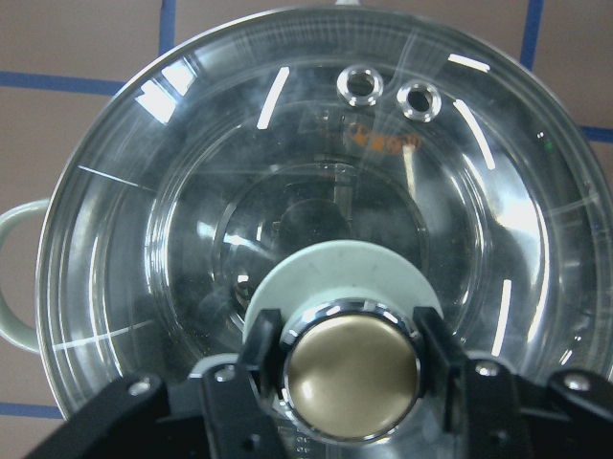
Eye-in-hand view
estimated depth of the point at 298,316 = 5.3 in.
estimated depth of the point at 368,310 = 5.0 in.
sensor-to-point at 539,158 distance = 7.0 in.
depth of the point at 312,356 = 4.9 in.
